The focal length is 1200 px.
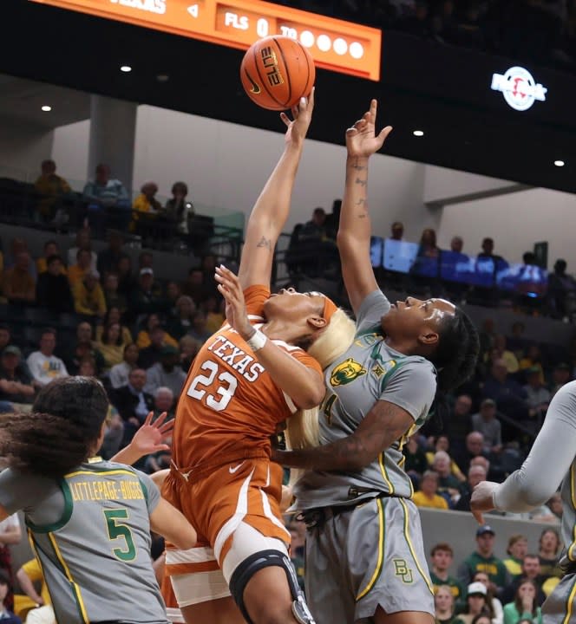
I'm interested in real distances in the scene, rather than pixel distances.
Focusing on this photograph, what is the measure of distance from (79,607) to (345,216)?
1835mm

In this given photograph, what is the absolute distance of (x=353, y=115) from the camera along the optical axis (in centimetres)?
1317

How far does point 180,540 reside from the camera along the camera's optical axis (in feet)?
11.5

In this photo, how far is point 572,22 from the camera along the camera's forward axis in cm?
1515

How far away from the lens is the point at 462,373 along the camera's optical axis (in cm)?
420

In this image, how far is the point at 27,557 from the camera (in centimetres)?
846

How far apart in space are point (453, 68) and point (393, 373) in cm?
925

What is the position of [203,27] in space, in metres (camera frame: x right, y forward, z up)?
(-0.78, 10.98, 2.62)

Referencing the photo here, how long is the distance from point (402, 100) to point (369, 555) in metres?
9.44

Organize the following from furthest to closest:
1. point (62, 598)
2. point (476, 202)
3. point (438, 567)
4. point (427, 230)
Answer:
point (476, 202), point (427, 230), point (438, 567), point (62, 598)

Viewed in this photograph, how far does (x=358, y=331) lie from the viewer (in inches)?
168

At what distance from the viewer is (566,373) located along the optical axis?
48.4ft

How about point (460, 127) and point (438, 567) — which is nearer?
point (438, 567)

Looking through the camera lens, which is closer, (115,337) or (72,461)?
(72,461)

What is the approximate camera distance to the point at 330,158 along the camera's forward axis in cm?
1931

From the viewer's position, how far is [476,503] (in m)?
3.48

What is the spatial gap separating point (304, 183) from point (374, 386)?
15251 millimetres

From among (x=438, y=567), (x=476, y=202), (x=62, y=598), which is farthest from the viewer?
(x=476, y=202)

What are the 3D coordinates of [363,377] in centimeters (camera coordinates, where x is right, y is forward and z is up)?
(25, 399, -22)

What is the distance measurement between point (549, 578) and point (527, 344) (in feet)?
22.2

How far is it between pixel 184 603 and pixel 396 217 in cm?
1635

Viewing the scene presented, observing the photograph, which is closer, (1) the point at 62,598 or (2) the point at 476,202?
(1) the point at 62,598

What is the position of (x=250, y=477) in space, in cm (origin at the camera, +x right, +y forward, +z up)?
(-12, 379, -53)
